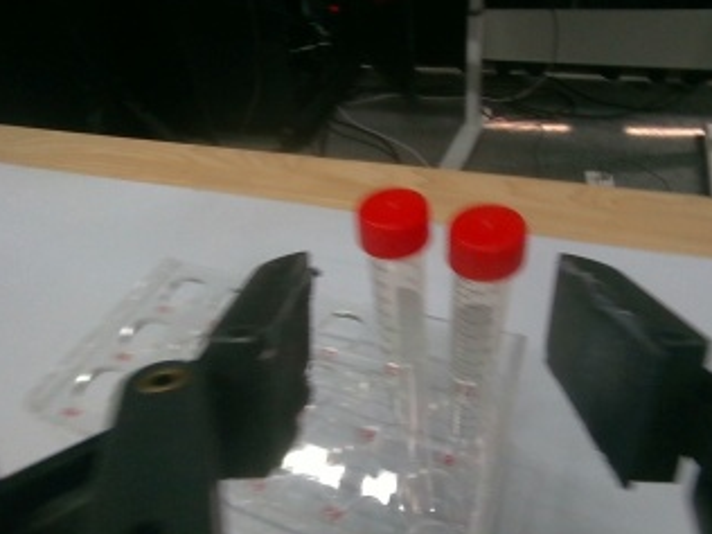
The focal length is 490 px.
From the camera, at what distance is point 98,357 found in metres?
0.18

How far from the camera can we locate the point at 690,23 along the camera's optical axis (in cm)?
124.6

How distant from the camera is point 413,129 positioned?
1.76 metres

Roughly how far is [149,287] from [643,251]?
295 millimetres

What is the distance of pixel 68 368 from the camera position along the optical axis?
181 millimetres

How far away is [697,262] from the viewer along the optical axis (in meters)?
0.27

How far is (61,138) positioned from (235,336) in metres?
0.60

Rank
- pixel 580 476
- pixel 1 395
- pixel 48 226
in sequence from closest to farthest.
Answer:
1. pixel 580 476
2. pixel 1 395
3. pixel 48 226

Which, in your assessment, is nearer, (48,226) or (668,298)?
(668,298)

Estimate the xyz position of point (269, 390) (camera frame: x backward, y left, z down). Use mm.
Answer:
(-74, 13, 18)

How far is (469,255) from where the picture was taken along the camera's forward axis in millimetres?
121

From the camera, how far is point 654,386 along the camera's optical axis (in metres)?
0.07

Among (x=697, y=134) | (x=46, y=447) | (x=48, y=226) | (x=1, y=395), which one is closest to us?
(x=46, y=447)

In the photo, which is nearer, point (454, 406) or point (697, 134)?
point (454, 406)

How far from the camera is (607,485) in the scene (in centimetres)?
19.2

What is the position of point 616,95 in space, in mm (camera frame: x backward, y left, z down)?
(-1745, -960, -632)

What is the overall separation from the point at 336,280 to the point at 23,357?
0.18m

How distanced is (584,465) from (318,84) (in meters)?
1.82

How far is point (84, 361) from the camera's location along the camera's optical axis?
0.18 metres

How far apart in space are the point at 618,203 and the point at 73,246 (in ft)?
1.32

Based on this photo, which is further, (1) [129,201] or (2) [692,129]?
(2) [692,129]

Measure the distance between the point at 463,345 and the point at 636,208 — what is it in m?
0.27

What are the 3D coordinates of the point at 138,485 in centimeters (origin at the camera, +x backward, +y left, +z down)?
(-5.0, 2.2, 2.2)
